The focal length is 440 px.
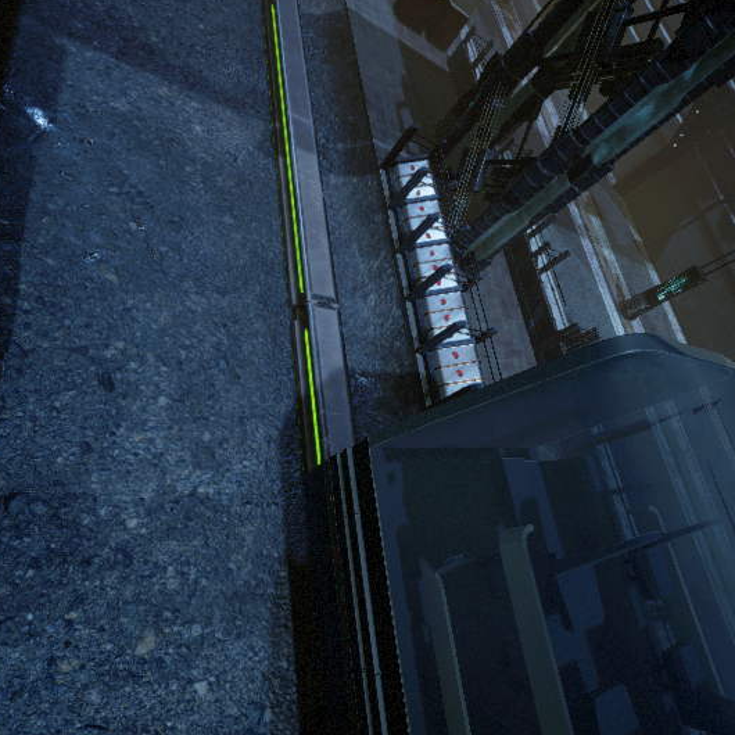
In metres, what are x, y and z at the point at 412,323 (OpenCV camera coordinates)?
(0.92, -0.87, 9.02)

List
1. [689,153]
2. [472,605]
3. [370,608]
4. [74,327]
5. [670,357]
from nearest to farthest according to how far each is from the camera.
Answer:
[670,357] → [370,608] → [472,605] → [74,327] → [689,153]

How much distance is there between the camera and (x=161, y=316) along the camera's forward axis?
745 centimetres

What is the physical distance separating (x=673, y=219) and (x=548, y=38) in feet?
45.7

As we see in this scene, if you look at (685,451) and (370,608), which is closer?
(370,608)

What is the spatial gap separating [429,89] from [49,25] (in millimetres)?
9558

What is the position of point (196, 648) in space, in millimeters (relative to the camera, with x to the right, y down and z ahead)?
(-2267, 3734, 5836)

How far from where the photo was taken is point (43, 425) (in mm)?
5972

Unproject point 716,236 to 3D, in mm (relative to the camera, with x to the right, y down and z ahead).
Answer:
(13597, -5079, 17068)

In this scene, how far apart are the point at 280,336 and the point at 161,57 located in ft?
21.9

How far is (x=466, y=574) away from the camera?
551 cm

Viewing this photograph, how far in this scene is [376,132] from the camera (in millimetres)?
11171

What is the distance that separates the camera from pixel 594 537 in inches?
169

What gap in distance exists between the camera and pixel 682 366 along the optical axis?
11.3ft

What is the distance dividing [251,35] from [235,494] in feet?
38.2

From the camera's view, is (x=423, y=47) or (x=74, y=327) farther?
(x=423, y=47)

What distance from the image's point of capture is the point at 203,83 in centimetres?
1013

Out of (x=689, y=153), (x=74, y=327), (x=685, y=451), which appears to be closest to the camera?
(x=74, y=327)

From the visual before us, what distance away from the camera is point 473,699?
4869 millimetres

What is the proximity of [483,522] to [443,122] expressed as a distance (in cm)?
1081

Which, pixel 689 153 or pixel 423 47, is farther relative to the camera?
pixel 689 153

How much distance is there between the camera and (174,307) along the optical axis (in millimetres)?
7631

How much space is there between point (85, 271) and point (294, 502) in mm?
4921
